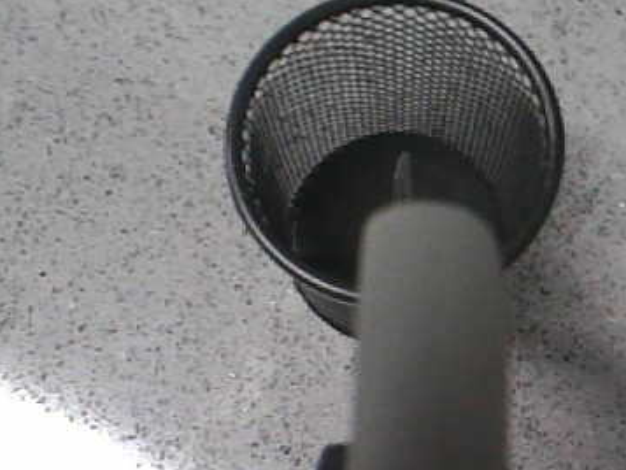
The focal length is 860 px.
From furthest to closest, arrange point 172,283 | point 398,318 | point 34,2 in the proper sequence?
1. point 34,2
2. point 172,283
3. point 398,318

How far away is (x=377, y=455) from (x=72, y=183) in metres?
0.292

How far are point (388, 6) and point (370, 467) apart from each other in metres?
0.201

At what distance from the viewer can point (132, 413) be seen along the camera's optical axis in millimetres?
307

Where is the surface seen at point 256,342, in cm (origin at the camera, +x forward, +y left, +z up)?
(31.0, 2.0, -3.9)

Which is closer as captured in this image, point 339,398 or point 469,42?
point 469,42

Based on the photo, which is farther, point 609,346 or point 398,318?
point 609,346

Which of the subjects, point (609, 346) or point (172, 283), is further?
point (172, 283)

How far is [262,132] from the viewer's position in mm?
255

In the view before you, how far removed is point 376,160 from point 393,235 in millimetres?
250

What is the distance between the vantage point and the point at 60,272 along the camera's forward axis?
1.066 ft

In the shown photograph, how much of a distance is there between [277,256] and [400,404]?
16.1 cm

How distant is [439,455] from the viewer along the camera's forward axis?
2.34 inches

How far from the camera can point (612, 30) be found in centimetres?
33.5

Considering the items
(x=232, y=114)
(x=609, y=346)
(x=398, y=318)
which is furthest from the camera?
(x=609, y=346)

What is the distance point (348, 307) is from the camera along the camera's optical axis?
24.5 centimetres

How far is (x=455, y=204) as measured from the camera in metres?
0.298

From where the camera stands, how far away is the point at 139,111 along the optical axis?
0.341 meters

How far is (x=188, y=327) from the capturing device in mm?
314

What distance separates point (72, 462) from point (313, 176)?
0.425 feet

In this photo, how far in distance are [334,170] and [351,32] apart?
7.4 cm

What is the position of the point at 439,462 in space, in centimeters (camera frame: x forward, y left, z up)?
(5.9, -0.9, -1.6)

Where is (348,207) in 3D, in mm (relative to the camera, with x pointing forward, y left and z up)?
(308, -13, 10)
